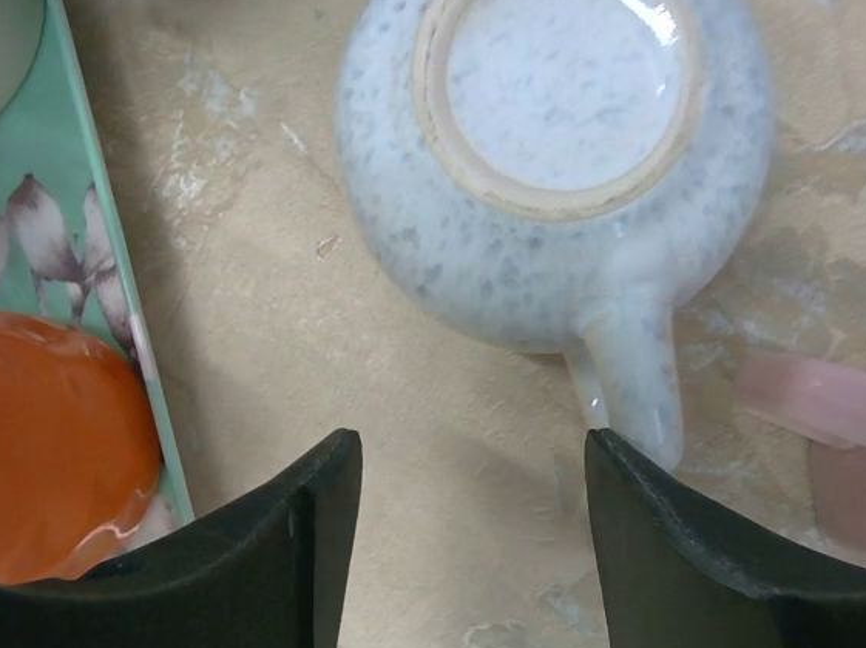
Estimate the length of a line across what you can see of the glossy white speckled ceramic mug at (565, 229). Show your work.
Real span ~ 7.5 cm
Opposite edges: (361, 229), (743, 229)
Span in pixels = 743 - 361 = 382 px
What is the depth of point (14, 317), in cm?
17.4
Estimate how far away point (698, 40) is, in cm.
11.8
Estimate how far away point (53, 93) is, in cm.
20.6
